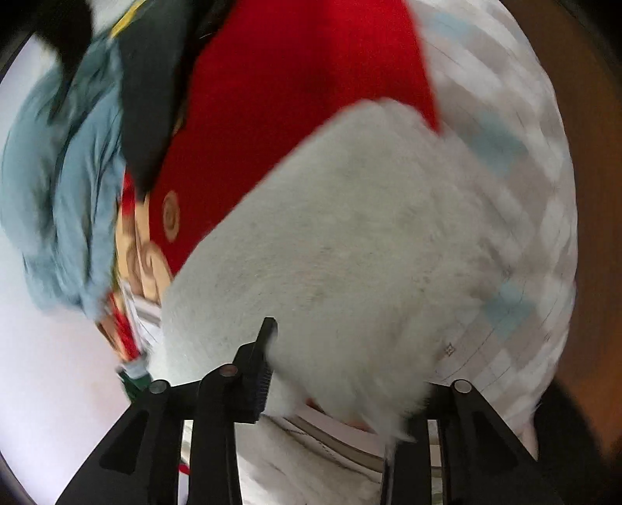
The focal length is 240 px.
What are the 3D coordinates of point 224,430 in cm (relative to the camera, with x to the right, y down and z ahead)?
(-2.4, 4.7, 5.3)

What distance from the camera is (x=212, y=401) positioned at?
63 mm

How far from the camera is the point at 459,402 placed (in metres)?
0.059

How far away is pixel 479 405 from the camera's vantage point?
0.054 meters

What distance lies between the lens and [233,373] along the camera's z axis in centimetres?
7.8

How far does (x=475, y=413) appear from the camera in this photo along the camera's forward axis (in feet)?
0.172

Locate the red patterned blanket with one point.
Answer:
(295, 98)

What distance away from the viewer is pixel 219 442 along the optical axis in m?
0.048

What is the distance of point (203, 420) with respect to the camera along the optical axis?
0.055 meters

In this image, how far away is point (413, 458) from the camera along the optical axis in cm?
4.2
